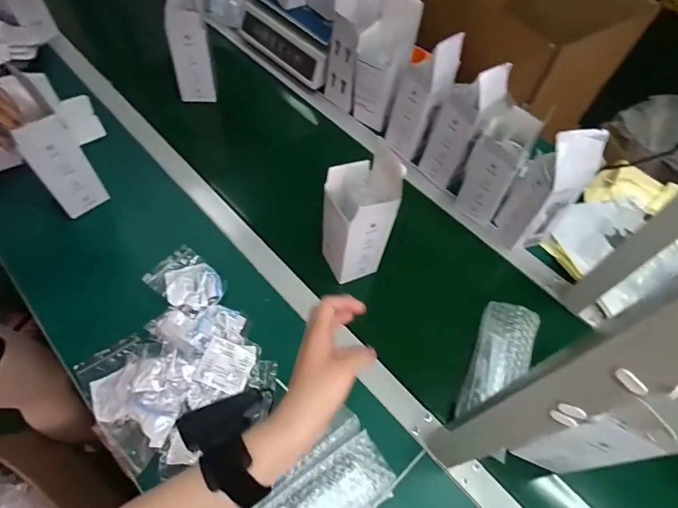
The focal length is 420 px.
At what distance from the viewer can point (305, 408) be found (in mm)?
317

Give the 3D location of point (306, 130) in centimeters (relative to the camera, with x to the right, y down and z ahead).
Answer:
(-8.7, -32.6, 109.8)

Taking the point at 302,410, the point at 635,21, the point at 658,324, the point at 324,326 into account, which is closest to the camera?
the point at 658,324

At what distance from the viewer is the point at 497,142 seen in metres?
0.656

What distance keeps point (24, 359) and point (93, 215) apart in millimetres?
275

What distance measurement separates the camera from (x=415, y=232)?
2.713 ft

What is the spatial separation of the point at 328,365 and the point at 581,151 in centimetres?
50.0

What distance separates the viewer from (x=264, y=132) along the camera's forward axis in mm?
1147

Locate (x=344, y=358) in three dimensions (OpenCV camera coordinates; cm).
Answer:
(0.4, 8.4, 33.5)

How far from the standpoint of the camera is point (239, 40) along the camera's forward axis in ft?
3.388

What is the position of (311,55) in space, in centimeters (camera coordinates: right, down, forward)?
(-5.8, -42.7, 89.1)

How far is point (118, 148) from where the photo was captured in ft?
2.488

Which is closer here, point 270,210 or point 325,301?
point 325,301

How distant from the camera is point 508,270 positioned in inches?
30.00

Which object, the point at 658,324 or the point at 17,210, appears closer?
the point at 658,324

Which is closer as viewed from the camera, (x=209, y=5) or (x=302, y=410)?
(x=302, y=410)

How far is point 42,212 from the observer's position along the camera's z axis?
714 millimetres

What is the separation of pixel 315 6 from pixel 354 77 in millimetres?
241

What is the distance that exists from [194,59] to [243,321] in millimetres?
528

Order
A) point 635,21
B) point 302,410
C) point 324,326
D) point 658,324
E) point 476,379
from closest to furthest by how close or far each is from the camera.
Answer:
point 658,324 < point 302,410 < point 324,326 < point 476,379 < point 635,21

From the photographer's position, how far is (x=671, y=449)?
401mm

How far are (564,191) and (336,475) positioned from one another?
51.8cm

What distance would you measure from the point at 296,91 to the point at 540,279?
66.5cm
